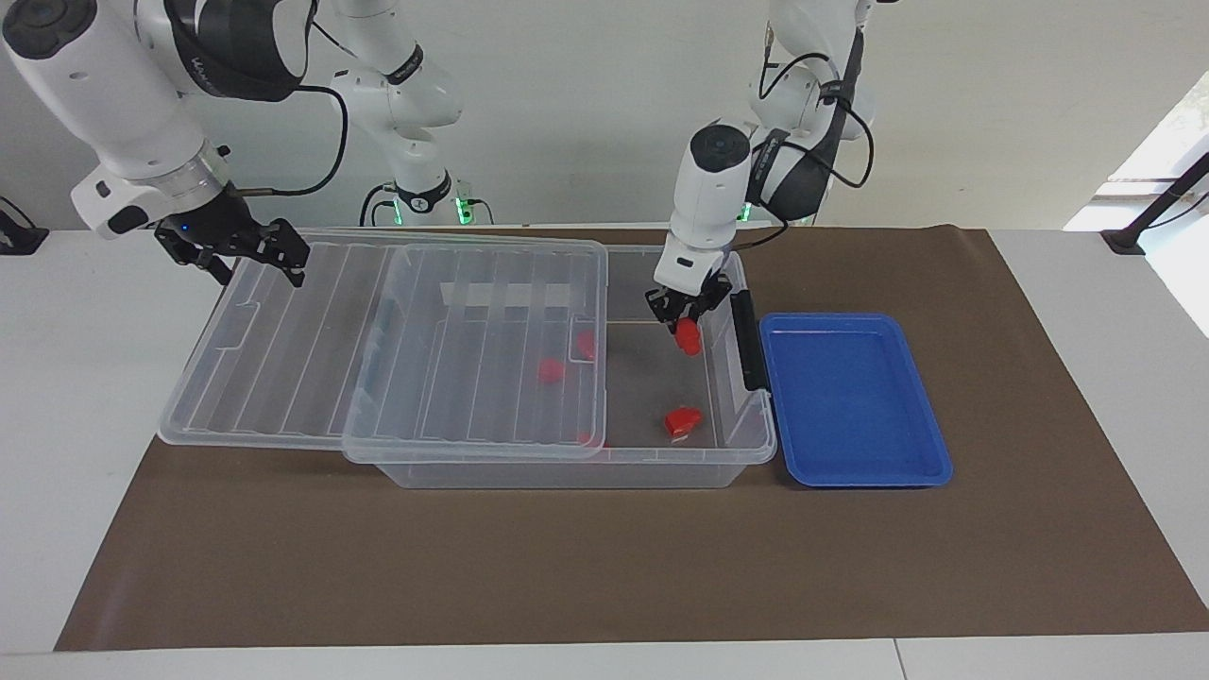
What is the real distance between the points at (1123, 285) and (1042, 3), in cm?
82.6
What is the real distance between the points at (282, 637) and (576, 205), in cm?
154.2
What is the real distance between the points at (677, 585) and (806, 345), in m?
0.50
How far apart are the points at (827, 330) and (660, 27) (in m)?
0.95
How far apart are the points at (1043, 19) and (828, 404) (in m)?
1.36
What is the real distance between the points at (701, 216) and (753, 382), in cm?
26.9
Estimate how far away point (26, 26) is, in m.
0.42
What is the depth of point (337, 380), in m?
0.81
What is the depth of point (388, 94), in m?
1.08
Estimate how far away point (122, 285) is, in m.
1.13
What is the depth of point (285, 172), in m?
1.84
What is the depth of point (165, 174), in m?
0.53
